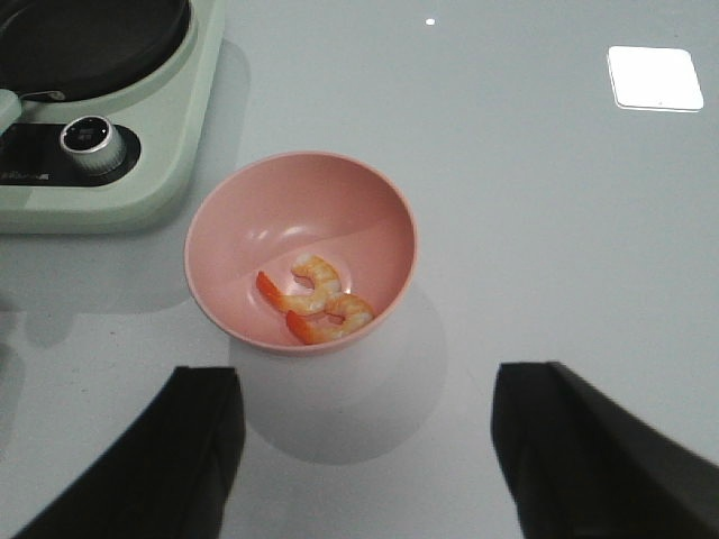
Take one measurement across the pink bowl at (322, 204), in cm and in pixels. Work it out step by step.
True span ≈ 13.0 cm
Opposite edges: (254, 345), (348, 157)
Span in the image = sqrt((348 - 254)^2 + (345 - 157)^2) = 210 px
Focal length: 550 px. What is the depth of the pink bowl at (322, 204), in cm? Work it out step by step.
Distance = focal length * true span / span in the image = 550 * 13.0 / 210 = 34.0 cm
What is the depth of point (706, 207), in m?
0.397
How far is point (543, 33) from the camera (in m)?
0.491
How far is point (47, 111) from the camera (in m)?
0.370
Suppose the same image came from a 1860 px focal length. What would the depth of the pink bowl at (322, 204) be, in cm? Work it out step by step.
Distance = focal length * true span / span in the image = 1860 * 13.0 / 210 = 115.1 cm
